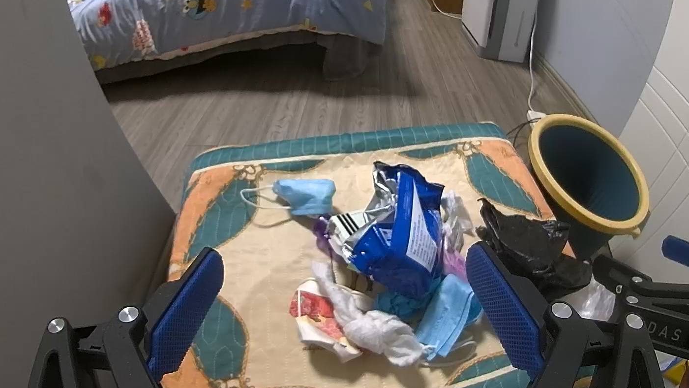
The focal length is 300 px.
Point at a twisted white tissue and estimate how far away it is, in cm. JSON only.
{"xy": [374, 330], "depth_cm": 23.1}
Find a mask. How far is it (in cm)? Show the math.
Location: (309, 197)
Edges: (287, 179), (287, 209)
Size in pixels = 209 − 179 = 30 px
Physical size ≈ 3.9 cm
Depth = focal length × physical size ÷ size in pixels = 300 × 3.9 ÷ 30 = 39.0 cm
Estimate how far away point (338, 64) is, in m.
1.036
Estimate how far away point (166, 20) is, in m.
0.903
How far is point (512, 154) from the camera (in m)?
0.425
